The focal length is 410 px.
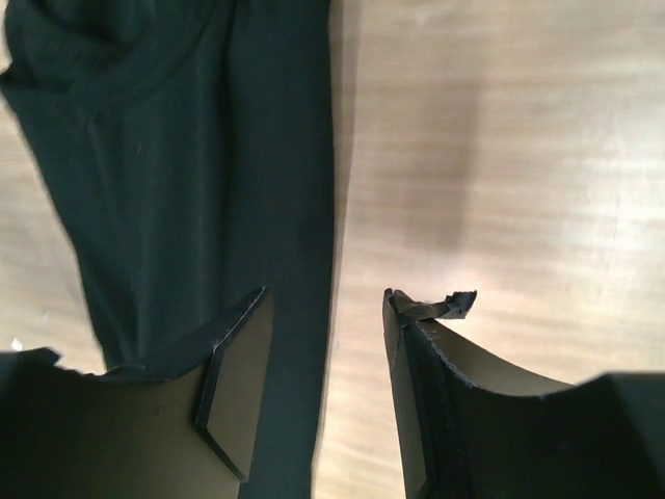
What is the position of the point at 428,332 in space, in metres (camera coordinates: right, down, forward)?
(0.023, 0.020, 0.097)

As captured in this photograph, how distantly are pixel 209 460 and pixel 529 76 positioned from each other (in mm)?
141

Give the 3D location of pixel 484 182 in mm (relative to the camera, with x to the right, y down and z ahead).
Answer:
(55, -24, 148)

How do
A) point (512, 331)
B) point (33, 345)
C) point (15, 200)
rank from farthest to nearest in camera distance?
point (33, 345)
point (15, 200)
point (512, 331)

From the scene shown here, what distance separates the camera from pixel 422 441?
0.260ft

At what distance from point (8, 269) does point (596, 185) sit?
13.95 inches

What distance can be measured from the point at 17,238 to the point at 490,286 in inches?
11.52

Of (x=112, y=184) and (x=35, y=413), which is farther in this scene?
(x=112, y=184)

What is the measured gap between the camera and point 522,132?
0.14m

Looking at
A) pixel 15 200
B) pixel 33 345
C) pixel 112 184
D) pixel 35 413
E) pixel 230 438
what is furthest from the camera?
pixel 33 345

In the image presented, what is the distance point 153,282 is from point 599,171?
0.677 feet

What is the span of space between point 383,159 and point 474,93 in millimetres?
40

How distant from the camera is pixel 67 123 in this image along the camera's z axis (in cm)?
19.3

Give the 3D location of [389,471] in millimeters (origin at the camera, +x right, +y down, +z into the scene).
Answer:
(32, 127, 232)

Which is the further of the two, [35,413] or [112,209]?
[112,209]

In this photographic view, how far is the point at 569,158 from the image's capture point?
0.14 m

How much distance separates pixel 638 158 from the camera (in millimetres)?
129

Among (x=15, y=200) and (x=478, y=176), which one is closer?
(x=478, y=176)

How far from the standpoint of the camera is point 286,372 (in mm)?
220

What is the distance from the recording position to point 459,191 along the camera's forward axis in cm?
15.3

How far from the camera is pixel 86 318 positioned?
0.28 metres

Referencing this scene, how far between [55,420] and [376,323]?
6.28 inches

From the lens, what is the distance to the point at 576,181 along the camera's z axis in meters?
0.14
